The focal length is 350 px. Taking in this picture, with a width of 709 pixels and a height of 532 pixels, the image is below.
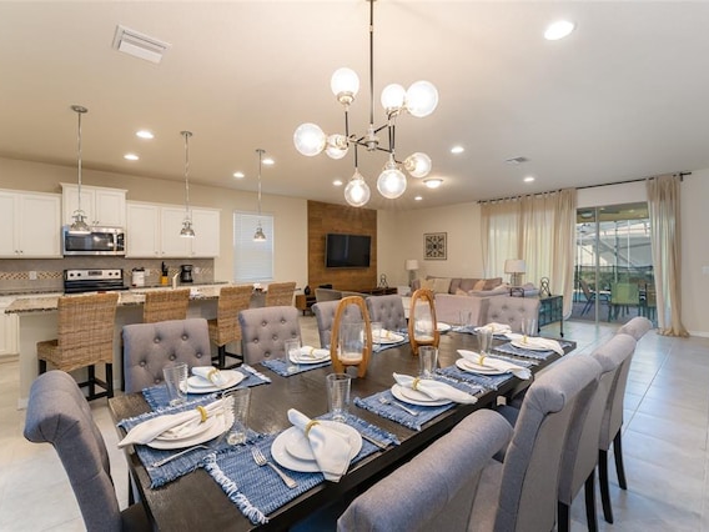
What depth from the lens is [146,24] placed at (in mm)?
2156

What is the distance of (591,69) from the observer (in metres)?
2.58

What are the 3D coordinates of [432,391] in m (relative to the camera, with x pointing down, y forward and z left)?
(0.50, 1.40, -0.32)

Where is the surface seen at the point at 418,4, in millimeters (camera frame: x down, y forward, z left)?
(-1452, 1937, -359)

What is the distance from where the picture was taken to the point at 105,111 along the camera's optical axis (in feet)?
11.1

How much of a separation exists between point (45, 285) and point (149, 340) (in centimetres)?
472

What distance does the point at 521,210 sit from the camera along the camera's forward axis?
24.8 feet

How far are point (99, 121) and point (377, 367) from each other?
380 cm

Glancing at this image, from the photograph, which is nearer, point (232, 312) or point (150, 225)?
point (232, 312)

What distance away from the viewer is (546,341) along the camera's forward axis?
2217 millimetres

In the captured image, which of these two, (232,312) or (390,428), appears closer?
(390,428)

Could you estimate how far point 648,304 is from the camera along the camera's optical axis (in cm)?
632

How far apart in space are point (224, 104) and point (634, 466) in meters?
4.22

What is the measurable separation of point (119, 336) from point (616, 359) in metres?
3.91

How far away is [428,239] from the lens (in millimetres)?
9472

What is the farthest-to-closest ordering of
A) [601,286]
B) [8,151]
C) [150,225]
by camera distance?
[601,286] → [150,225] → [8,151]

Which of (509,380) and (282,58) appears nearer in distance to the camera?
(509,380)

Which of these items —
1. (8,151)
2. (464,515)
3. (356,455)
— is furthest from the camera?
(8,151)

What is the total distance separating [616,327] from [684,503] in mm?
5458

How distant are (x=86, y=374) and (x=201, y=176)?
358cm

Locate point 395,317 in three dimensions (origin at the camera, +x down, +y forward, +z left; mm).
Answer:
(457, 3082, -362)

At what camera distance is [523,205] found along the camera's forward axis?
24.6 ft

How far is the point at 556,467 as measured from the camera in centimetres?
118
